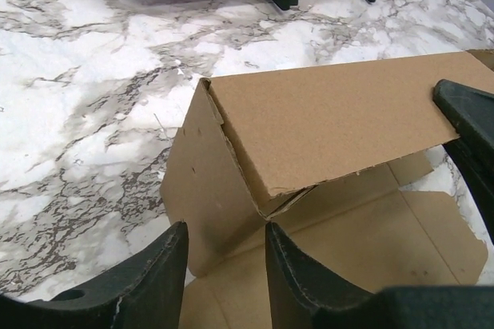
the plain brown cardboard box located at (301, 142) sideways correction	Right: 2.8 centimetres.
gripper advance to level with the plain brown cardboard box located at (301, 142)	0.9 centimetres.
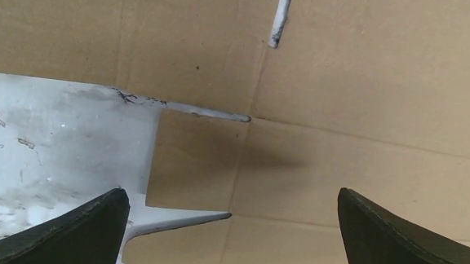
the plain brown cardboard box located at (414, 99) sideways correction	Right: 8.6 centimetres.
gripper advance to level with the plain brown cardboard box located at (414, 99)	4.4 centimetres.
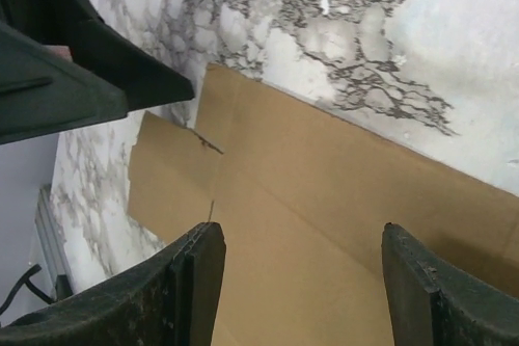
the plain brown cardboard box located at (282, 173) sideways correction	Left: 1.2 centimetres.
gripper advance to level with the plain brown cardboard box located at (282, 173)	6.5 centimetres.
